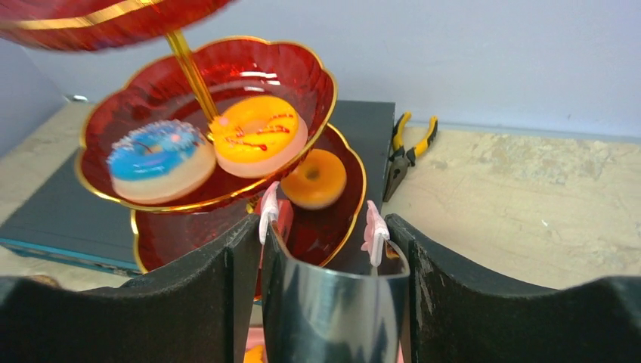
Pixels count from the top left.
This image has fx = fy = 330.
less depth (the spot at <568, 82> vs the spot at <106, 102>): the spot at <106, 102>
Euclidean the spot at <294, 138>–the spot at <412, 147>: 25.0 centimeters
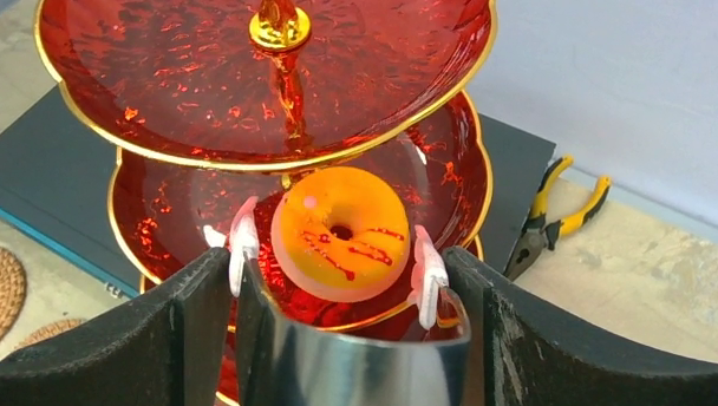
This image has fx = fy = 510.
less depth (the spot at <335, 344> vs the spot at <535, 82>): the spot at <335, 344>
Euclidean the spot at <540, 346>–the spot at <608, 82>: 41.7 centimeters
